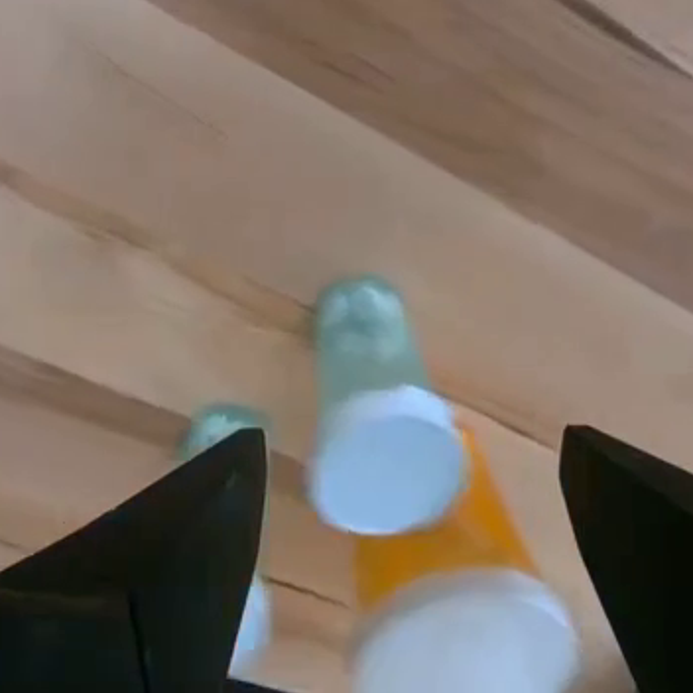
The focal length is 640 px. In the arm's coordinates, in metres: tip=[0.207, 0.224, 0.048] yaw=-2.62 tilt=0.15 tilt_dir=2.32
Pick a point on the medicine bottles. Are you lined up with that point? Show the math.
Medicine bottles: at (388, 451)
Going straight down, the gripper lands at: (424, 449)
Gap right in the image ≈ -0.008 m
Gap up in the image ≈ 0.007 m
Image right, in the arm's axes = (cos(yaw), sin(yaw)) = (cos(-2.62), sin(-2.62)) = (-0.867, -0.498)
Image up, in the arm's axes = (-sin(yaw), cos(yaw)) = (0.498, -0.867)
Move = gap right × image right + gap up × image up = -0.008 × (-0.867, -0.498) + 0.007 × (0.498, -0.867) = (0.010, -0.002) m
New position = tip + move = (0.207, 0.224) + (0.010, -0.002) = (0.217, 0.222) m
Length of the move = √(0.010² + (-0.002)²) = 0.010 m
Lined up (within 0.02 m)? 0.010 < 0.02, so yes
